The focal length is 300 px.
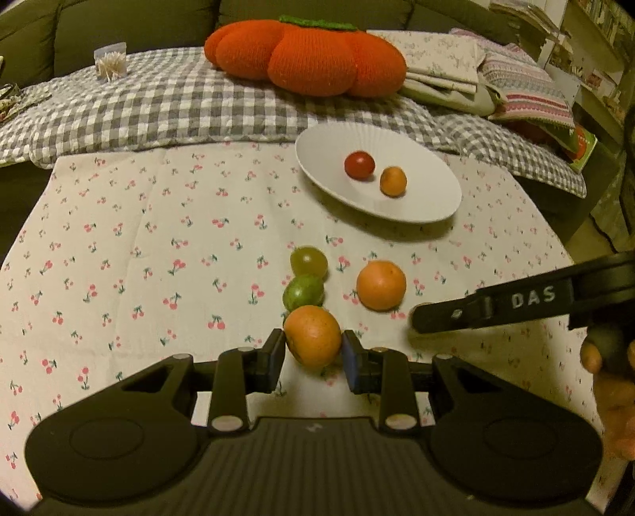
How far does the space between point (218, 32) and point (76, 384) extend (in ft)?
1.76

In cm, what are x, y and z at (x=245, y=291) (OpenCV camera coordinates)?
(-5.6, 2.0, 24.0)

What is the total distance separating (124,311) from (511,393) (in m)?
0.25

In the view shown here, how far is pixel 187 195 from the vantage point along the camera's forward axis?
0.30 metres

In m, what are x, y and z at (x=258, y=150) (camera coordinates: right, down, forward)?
(-0.076, -0.160, 0.380)

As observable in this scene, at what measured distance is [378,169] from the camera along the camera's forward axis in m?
0.38

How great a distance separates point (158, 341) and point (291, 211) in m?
0.18

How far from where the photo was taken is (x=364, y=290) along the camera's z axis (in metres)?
0.24

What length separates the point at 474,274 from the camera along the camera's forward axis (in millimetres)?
296

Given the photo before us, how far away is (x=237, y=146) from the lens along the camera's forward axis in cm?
37.1

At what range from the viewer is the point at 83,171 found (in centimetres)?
30.0

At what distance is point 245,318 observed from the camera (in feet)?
0.74

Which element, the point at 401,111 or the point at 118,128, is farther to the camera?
the point at 401,111

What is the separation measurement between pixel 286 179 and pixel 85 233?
0.790 feet

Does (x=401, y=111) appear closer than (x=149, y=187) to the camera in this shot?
No

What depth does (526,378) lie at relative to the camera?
0.22 meters

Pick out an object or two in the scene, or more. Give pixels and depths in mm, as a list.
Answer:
- cherry-print cloth (159, 238): 258 mm
- orange mandarin (314, 337): 146 mm
- orange pumpkin cushion (306, 60): 332 mm
- grey checked blanket (159, 107): 334 mm
